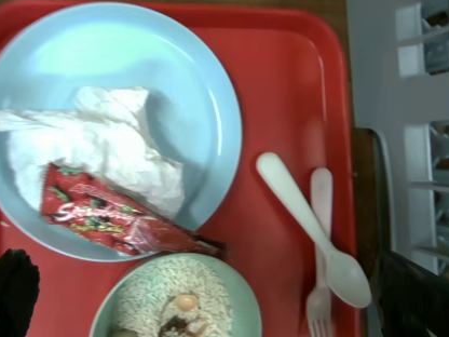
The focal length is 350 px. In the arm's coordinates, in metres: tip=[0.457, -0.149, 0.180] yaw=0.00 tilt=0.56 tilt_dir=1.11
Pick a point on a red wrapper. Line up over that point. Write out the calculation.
Red wrapper: at (112, 213)
Going straight down, the gripper lands at: (143, 201)
Error right in the picture ≈ -0.021 m
Error up in the picture ≈ -0.009 m
Picture right, in the arm's axes = (cos(yaw), sin(yaw)) = (cos(0.00), sin(0.00)) = (1.000, 0.000)
Picture up, in the arm's axes = (-sin(yaw), cos(yaw)) = (0.000, 1.000)
Move = error right · picture right + error up · picture up = -0.021 · (1.000, 0.000) + (-0.009) · (0.000, 1.000) = (-0.021, -0.009) m
Target = tip + move = (0.457, -0.149) + (-0.021, -0.009) = (0.436, -0.158) m
Distance to move = √((-0.021)² + (-0.009)²) = 0.023 m
Lined up to begin with (within 0.02 m)? 0.023 ≥ 0.02, so no
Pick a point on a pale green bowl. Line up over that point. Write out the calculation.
Pale green bowl: at (177, 299)
Going straight down, the gripper lands at: (143, 201)
Error right in the picture ≈ 0.029 m
Error up in the picture ≈ -0.080 m
Picture right, in the arm's axes = (cos(yaw), sin(yaw)) = (cos(0.00), sin(0.00)) = (1.000, 0.000)
Picture up, in the arm's axes = (-sin(yaw), cos(yaw)) = (0.000, 1.000)
Move = error right · picture right + error up · picture up = 0.029 · (1.000, 0.000) + (-0.080) · (0.000, 1.000) = (0.029, -0.080) m
Target = tip + move = (0.457, -0.149) + (0.029, -0.080) = (0.486, -0.229) m
Distance to move = √(0.029² + (-0.080)²) = 0.085 m
Lined up to begin with (within 0.02 m)? 0.085 ≥ 0.02, so no
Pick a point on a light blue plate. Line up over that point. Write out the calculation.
Light blue plate: at (181, 67)
Going straight down, the gripper lands at: (143, 201)
Error right in the picture ≈ 0.031 m
Error up in the picture ≈ 0.102 m
Picture right, in the arm's axes = (cos(yaw), sin(yaw)) = (cos(0.00), sin(0.00)) = (1.000, 0.000)
Picture up, in the arm's axes = (-sin(yaw), cos(yaw)) = (0.000, 1.000)
Move = error right · picture right + error up · picture up = 0.031 · (1.000, 0.000) + 0.102 · (0.000, 1.000) = (0.031, 0.102) m
Target = tip + move = (0.457, -0.149) + (0.031, 0.102) = (0.488, -0.047) m
Distance to move = √(0.031² + 0.102²) = 0.107 m
Lined up to begin with (within 0.02 m)? 0.107 ≥ 0.02, so no
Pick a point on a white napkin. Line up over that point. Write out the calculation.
White napkin: at (92, 143)
Going straight down, the gripper lands at: (143, 201)
Error right in the picture ≈ -0.035 m
Error up in the picture ≈ 0.039 m
Picture right, in the arm's axes = (cos(yaw), sin(yaw)) = (cos(0.00), sin(0.00)) = (1.000, 0.000)
Picture up, in the arm's axes = (-sin(yaw), cos(yaw)) = (0.000, 1.000)
Move = error right · picture right + error up · picture up = -0.035 · (1.000, 0.000) + 0.039 · (0.000, 1.000) = (-0.035, 0.039) m
Target = tip + move = (0.457, -0.149) + (-0.035, 0.039) = (0.422, -0.110) m
Distance to move = √((-0.035)² + 0.039²) = 0.052 m
Lined up to begin with (within 0.02 m)? 0.052 ≥ 0.02, so no
